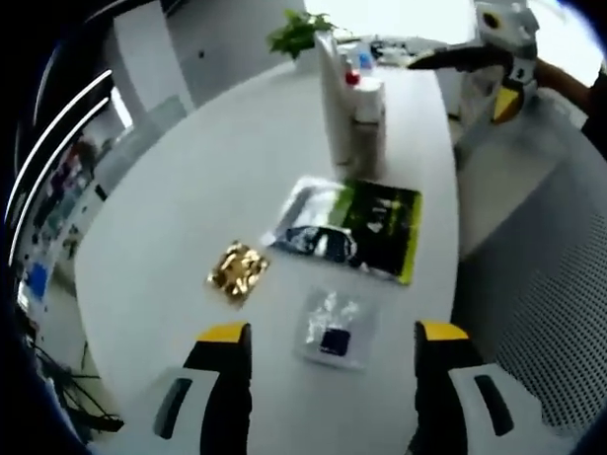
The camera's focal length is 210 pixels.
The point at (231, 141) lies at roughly 44cm from the camera.
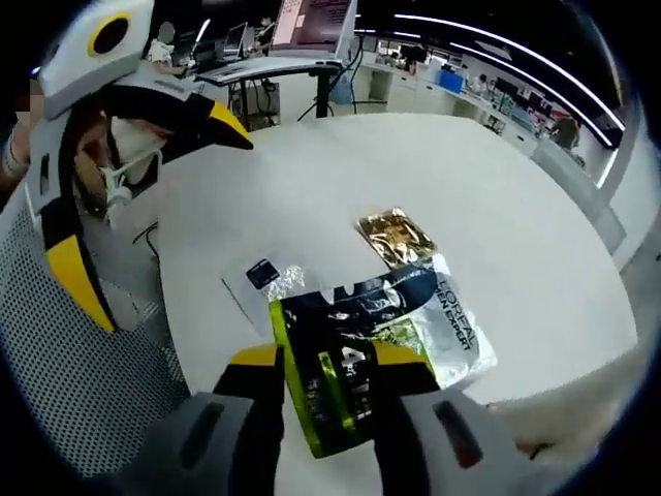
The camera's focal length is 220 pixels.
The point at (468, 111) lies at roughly 209cm from the camera.
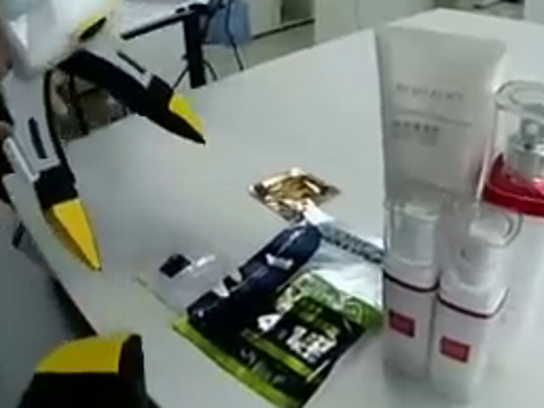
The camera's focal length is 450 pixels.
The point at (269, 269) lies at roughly 33cm from the camera.
